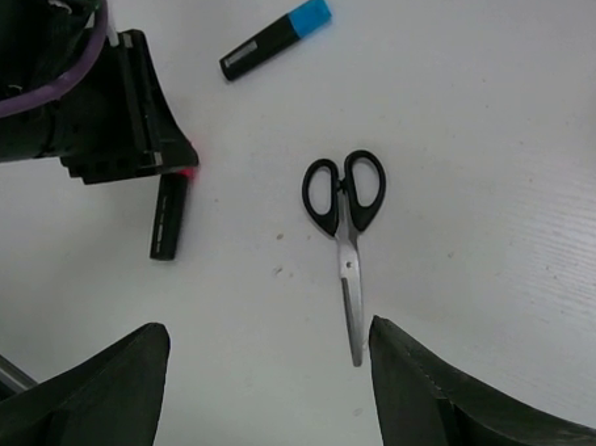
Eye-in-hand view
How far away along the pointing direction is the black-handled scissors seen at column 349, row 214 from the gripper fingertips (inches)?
Projected onto the approach axis, the distance from the fingertips to the black-handled scissors seen at column 349, row 214 comes to 7.6 inches.

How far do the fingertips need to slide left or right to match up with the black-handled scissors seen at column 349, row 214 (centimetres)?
Centering the tool tip on the black-handled scissors seen at column 349, row 214 calls for a sideways translation of 5.3 centimetres to the right.

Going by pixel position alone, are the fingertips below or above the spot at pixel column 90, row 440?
In the image, the fingertips are above the spot at pixel column 90, row 440.

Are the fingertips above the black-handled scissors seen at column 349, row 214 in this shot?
No.

